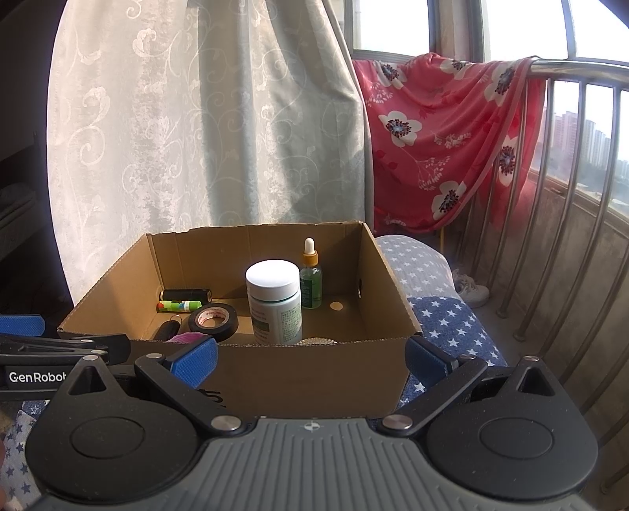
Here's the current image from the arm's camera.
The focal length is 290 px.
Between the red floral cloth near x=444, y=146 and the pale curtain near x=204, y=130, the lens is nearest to the pale curtain.
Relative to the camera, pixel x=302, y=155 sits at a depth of 40.6 inches.
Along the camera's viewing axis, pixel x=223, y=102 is 30.5 inches out.
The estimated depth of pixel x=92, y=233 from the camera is 16.6 inches.
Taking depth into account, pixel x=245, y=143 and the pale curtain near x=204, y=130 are 5.7 inches apart.
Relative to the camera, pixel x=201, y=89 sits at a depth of 29.0 inches.
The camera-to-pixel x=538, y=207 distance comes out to 32.0 inches.
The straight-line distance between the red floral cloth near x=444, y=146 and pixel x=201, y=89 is 38.3 inches.
